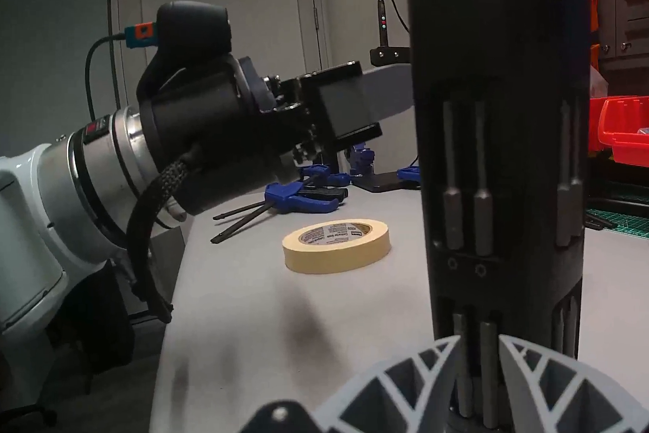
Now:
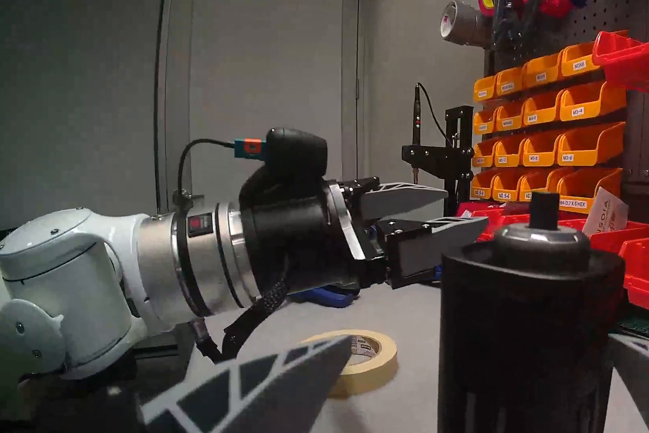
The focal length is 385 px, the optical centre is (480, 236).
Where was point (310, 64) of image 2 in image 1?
out of view
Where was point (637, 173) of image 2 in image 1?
[614, 49]
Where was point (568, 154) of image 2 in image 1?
hidden
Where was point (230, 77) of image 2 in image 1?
hidden
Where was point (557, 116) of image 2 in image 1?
out of view
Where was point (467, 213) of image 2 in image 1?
hidden
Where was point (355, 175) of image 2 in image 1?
hidden
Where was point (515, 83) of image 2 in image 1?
out of view
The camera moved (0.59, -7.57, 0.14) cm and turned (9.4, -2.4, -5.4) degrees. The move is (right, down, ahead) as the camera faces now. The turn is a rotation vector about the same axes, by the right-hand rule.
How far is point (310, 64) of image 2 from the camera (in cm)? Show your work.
Same point in image 1: out of view, so can't triangulate
Estimated depth ≈ 217.7 cm
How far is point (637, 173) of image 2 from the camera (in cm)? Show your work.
Same point in image 1: (614, 49)
Lens distortion: too large to triangulate
Estimated depth ≈ 62.2 cm
